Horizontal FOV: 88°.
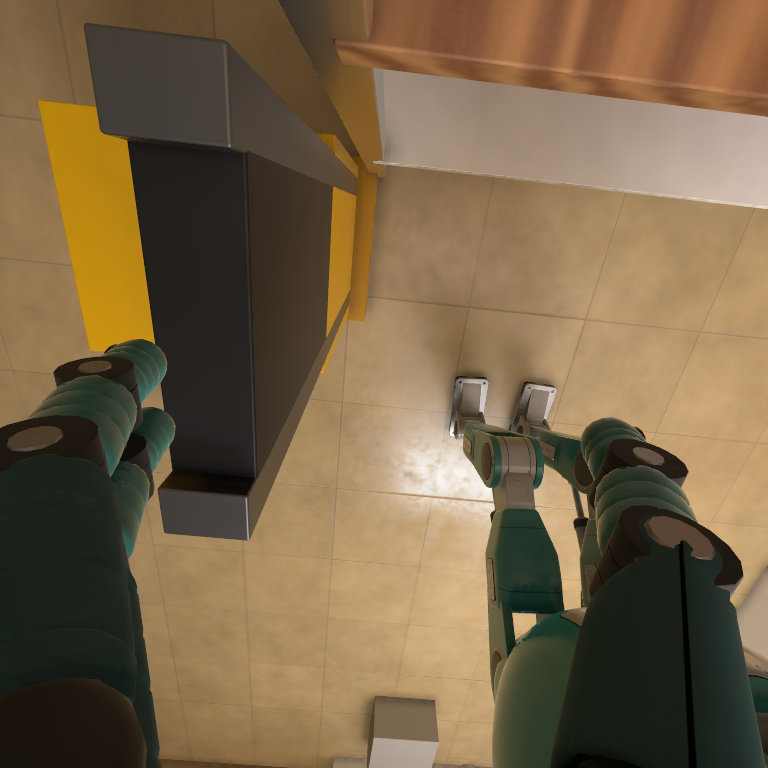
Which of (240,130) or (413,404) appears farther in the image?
(413,404)

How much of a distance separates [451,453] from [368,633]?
93.5 cm

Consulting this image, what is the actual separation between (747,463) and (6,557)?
1764 millimetres

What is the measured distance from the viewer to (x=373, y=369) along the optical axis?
46.07 inches

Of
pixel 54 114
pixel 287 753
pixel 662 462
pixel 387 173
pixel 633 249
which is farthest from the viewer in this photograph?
pixel 287 753

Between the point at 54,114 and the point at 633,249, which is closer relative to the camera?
the point at 54,114

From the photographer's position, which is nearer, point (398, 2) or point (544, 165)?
point (398, 2)

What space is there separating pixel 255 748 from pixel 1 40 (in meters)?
2.86

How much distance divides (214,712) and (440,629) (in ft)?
3.97

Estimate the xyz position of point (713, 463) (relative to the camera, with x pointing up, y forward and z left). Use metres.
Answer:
(-0.259, 1.290, -1.075)

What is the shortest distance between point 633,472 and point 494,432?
0.84m

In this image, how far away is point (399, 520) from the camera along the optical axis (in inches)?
55.17

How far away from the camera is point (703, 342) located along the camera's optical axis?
1126 millimetres

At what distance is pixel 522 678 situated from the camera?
49.4 cm

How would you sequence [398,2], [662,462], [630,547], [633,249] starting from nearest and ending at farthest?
[630,547], [662,462], [398,2], [633,249]

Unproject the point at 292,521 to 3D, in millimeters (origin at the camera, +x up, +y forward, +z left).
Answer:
(-490, 1409, 326)

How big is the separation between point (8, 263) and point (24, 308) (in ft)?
0.40

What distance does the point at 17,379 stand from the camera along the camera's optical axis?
119.6 cm

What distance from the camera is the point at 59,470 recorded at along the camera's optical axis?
0.197 feet

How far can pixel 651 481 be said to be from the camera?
9.3cm

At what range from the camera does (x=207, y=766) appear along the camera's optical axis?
2.06 meters

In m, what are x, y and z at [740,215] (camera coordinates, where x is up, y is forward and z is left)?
(0.423, 0.992, -0.894)

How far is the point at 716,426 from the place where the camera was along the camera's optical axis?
1235 mm
